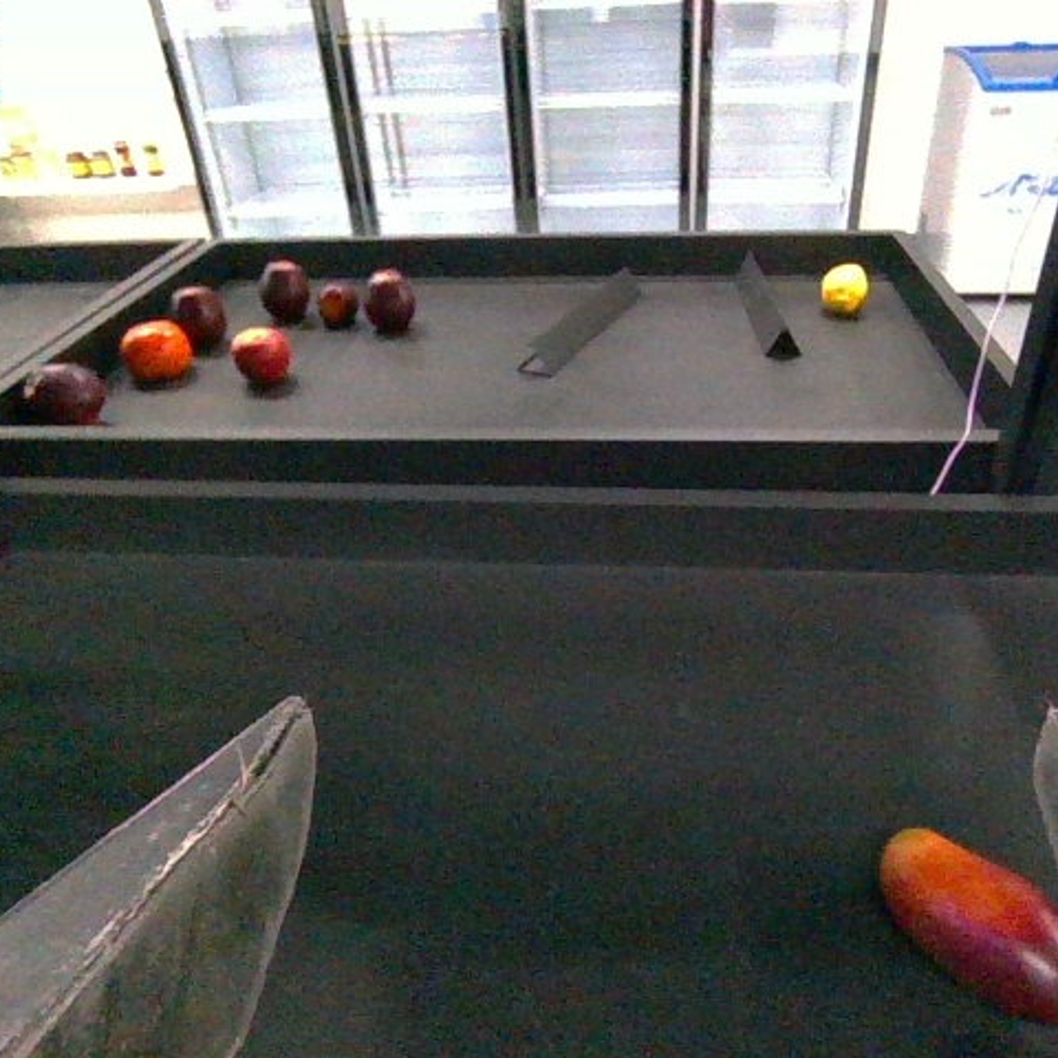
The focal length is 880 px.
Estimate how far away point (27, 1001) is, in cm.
5.8
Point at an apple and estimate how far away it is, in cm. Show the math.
Position in the image: (263, 358)
Edge pixels: (232, 357), (289, 357)
Apparent size = 289 - 232 = 57 px
True size ≈ 7.4 cm
Depth = focal length · true size / apparent size = 880 · 7.4 / 57 = 114.2 cm
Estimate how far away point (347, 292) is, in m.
1.322
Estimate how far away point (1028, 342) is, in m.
0.750
